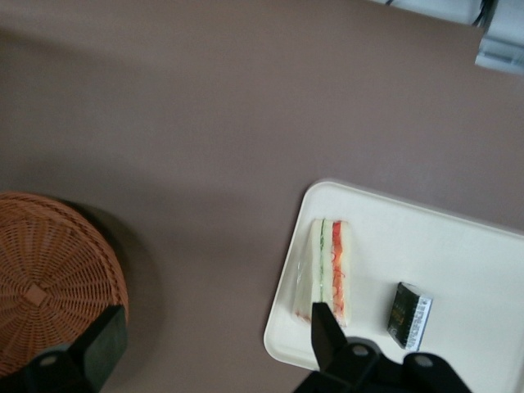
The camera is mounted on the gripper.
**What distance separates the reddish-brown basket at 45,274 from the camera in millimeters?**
442 mm

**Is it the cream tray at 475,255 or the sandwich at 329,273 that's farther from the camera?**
The cream tray

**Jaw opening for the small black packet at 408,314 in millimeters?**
48 mm

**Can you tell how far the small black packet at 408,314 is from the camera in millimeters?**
406 mm

